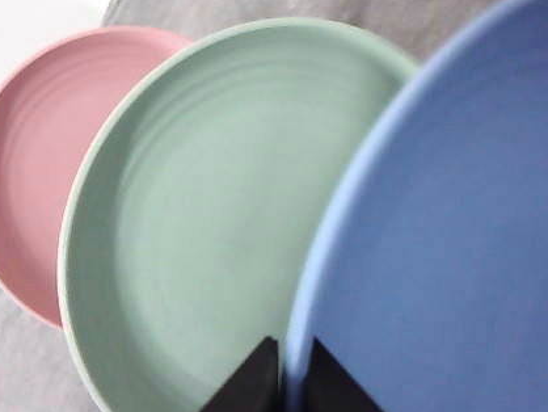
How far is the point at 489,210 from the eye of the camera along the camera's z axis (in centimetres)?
13.8

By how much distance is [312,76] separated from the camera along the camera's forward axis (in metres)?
0.249

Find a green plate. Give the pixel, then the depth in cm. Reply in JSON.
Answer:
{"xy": [199, 218], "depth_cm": 24.8}

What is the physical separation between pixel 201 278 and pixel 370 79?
0.368ft

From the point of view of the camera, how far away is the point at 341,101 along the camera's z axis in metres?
0.256

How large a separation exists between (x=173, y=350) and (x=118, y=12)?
2.202 ft

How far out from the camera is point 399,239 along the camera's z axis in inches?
5.09

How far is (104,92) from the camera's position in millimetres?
380

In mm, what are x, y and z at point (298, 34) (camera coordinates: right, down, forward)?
(10, -68, 237)

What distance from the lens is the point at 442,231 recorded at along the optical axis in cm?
13.4

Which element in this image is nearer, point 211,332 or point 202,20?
point 211,332

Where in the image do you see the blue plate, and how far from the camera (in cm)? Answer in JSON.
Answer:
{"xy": [513, 243], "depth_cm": 14.2}

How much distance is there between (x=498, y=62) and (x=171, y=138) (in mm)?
138

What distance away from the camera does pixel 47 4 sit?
4.664 ft

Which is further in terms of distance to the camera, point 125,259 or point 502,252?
point 125,259

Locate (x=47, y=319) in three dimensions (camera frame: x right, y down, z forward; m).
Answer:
(-0.138, 0.069, 0.364)

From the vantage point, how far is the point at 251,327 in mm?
261

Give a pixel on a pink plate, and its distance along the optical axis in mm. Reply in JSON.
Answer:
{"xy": [29, 152], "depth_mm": 372}

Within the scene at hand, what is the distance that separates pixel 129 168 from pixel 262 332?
0.094m
